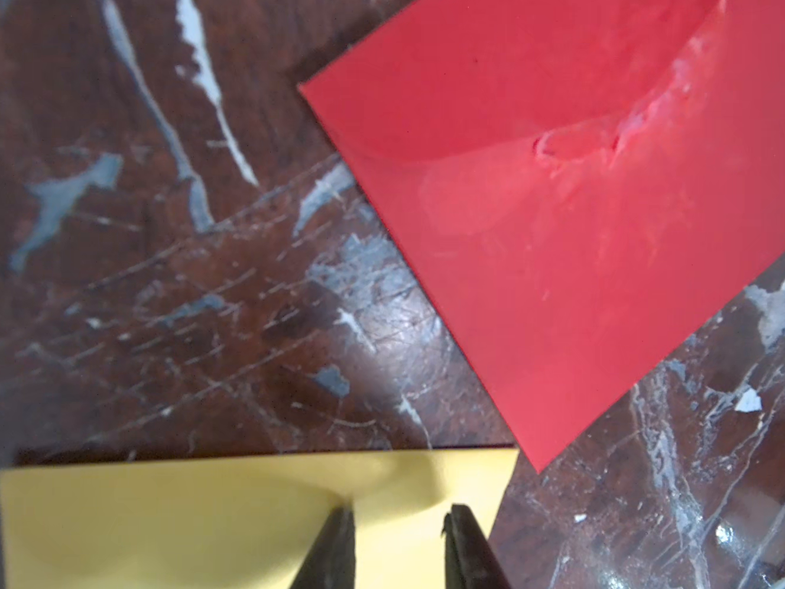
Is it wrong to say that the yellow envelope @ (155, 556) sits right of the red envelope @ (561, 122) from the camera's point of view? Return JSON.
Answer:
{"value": "yes"}
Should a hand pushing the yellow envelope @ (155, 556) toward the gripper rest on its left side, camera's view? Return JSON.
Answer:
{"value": "yes"}
